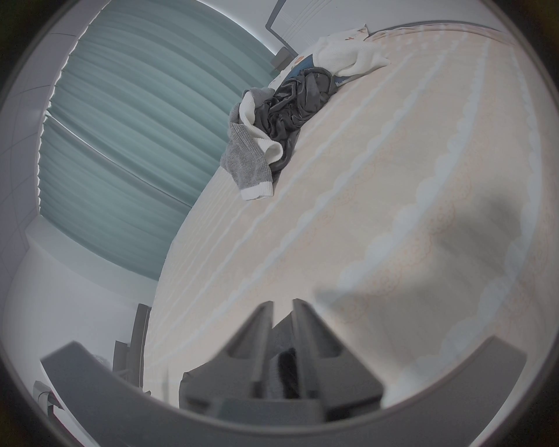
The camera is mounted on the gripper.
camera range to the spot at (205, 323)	8.4 in.
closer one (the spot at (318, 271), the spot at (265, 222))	The spot at (318, 271).
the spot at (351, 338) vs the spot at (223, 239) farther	The spot at (223, 239).
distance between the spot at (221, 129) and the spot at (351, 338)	62.3 in.
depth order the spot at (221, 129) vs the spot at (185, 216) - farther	The spot at (185, 216).
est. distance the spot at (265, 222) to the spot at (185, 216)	68.6 in.
